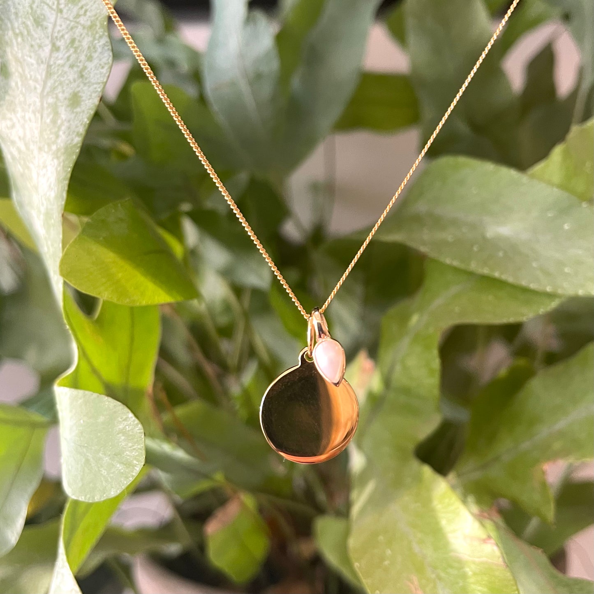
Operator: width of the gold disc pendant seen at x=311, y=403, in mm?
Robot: 14 millimeters.
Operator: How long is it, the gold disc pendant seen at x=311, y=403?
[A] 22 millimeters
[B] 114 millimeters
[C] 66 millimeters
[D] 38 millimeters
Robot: [A] 22 millimeters
